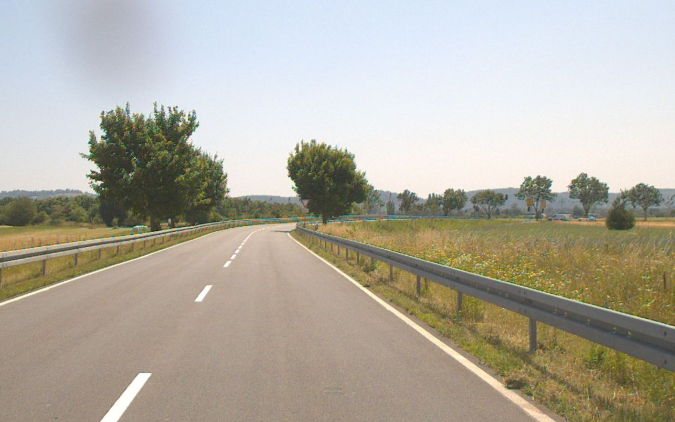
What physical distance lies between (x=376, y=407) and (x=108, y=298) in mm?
10643

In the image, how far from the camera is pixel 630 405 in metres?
7.62

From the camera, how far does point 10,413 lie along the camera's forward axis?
7330 millimetres

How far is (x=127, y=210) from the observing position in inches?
2934

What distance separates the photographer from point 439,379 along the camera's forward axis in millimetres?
9181

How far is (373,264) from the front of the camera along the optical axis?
2669 cm

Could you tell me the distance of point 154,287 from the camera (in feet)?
65.7

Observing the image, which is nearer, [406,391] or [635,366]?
[406,391]

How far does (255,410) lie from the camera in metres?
7.62

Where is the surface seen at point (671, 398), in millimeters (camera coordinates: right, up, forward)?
(2666, -1427, 7837)

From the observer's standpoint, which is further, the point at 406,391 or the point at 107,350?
the point at 107,350

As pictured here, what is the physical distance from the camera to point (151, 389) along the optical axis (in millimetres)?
8432

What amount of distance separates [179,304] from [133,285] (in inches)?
188

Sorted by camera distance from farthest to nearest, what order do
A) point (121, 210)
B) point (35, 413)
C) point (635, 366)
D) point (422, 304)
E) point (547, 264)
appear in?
1. point (121, 210)
2. point (547, 264)
3. point (422, 304)
4. point (635, 366)
5. point (35, 413)

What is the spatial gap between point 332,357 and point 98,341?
3.09 meters

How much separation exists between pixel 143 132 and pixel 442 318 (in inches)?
2379

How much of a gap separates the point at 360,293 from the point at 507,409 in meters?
11.6

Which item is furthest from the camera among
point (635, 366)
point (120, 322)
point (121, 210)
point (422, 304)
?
point (121, 210)

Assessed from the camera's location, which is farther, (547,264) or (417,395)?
(547,264)

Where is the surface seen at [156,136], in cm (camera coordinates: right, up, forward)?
(-1355, 535, 7138)

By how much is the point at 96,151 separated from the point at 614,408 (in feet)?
219

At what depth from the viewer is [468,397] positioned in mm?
8292

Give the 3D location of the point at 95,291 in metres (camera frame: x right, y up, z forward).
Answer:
(-4.89, -1.54, 19.12)
